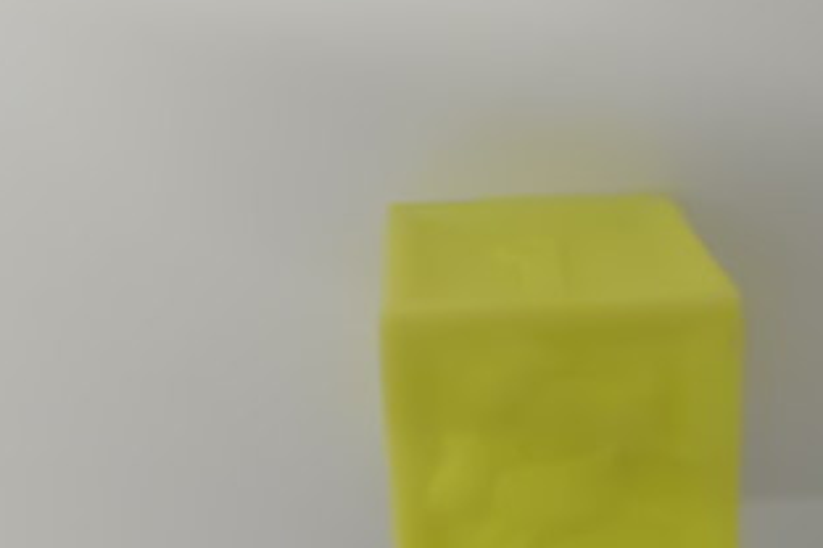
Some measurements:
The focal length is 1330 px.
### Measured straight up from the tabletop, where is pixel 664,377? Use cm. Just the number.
5.4

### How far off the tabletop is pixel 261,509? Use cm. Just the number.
0.0

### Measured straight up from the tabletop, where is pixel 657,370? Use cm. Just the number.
5.4

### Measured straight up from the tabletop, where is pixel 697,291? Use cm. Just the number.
4.8

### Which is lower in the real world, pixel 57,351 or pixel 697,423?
pixel 57,351

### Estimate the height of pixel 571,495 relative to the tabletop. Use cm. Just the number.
5.4

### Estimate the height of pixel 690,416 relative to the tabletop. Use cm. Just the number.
5.3

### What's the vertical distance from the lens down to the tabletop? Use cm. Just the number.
23.7

